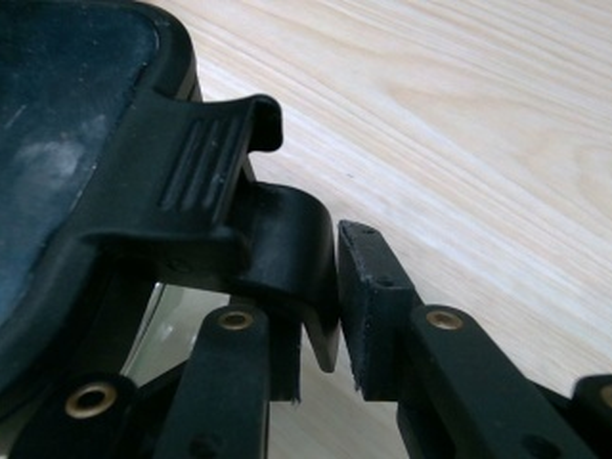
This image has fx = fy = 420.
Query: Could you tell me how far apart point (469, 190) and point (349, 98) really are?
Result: Just about 2.4 in.
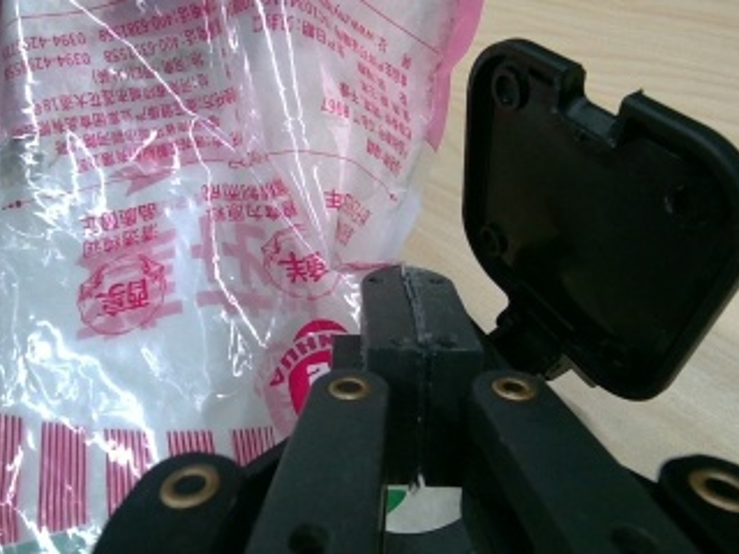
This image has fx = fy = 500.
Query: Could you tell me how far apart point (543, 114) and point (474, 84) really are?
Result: Just about 0.9 in.
